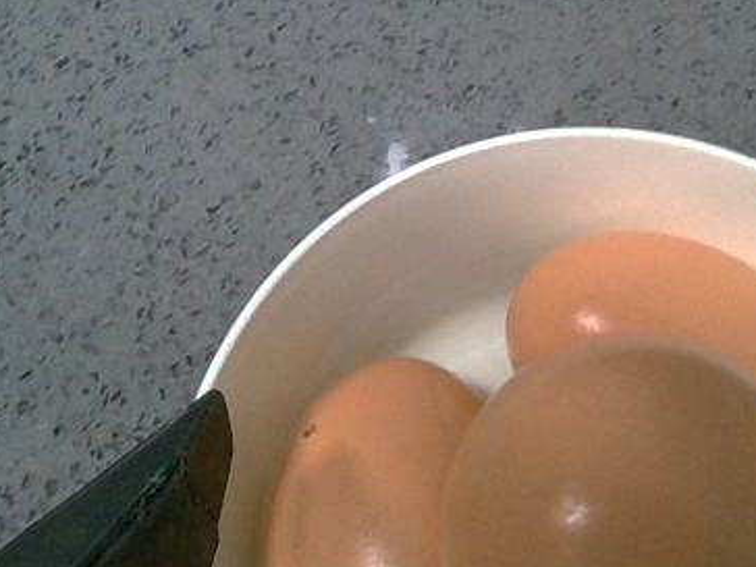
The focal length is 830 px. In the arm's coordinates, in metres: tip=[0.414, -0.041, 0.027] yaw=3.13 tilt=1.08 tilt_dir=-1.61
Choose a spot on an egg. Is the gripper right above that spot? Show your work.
Egg: at (642, 541)
Where the gripper would land: (554, 416)
Gap right in the image ≈ 0.005 m
Gap up in the image ≈ -0.018 m
Image right, in the arm's axes = (cos(yaw), sin(yaw)) = (cos(3.13), sin(3.13)) = (-1.000, 0.012)
Image up, in the arm's axes = (-sin(yaw), cos(yaw)) = (-0.012, -1.000)
Move = gap right * image right + gap up * image up = 0.005 * (-1.000, 0.012) + (-0.018) * (-0.012, -1.000) = (-0.005, 0.018) m
New position = tip + move = (0.414, -0.041) + (-0.005, 0.018) = (0.409, -0.023) m
Distance to move = sqrt((-0.005)^2 + 0.018^2) = 0.019 m
Lined up (within 0.02 m)? 0.019 < 0.02, so yes
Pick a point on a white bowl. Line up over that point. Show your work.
White bowl: at (412, 273)
Where the gripper would land: (554, 416)
Gap right in the image ≈ -0.019 m
Gap up in the image ≈ 0.032 m
Image right, in the arm's axes = (cos(yaw), sin(yaw)) = (cos(3.13), sin(3.13)) = (-1.000, 0.012)
Image up, in the arm's axes = (-sin(yaw), cos(yaw)) = (-0.012, -1.000)
Move = gap right * image right + gap up * image up = -0.019 * (-1.000, 0.012) + 0.032 * (-0.012, -1.000) = (0.019, -0.032) m
New position = tip + move = (0.414, -0.041) + (0.019, -0.032) = (0.433, -0.073) m
Distance to move = sqrt(0.019^2 + (-0.032)^2) = 0.037 m
Lined up to begin with (within 0.02 m)? 0.037 >= 0.02, so no
